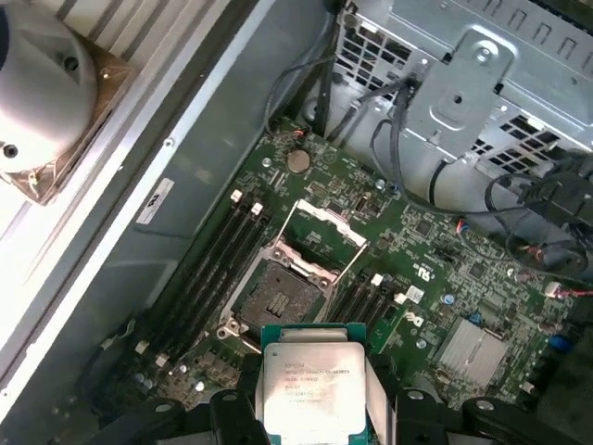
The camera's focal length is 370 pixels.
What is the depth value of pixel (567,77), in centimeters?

24.2 cm

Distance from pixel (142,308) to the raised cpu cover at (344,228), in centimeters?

18.5 cm

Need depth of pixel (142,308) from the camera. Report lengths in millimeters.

310 mm

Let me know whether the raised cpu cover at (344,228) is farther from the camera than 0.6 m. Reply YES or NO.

NO

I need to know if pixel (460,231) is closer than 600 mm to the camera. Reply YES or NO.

YES

